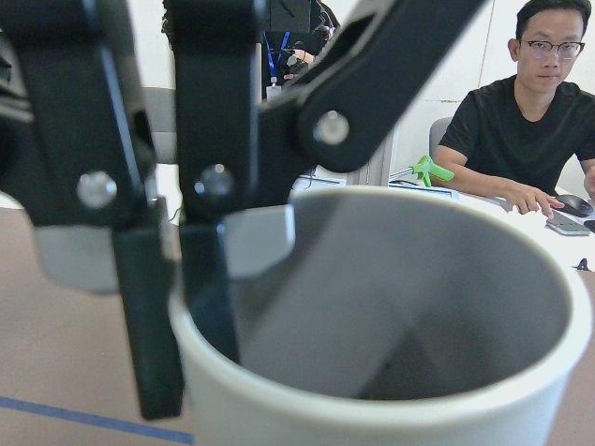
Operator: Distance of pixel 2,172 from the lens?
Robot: 7.2 centimetres
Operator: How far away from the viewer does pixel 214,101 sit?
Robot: 6.9 centimetres
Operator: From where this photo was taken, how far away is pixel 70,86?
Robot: 6.3 centimetres
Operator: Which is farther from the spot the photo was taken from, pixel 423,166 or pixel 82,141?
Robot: pixel 423,166
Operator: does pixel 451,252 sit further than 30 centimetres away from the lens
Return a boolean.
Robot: false
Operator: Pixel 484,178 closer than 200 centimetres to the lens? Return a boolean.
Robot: true
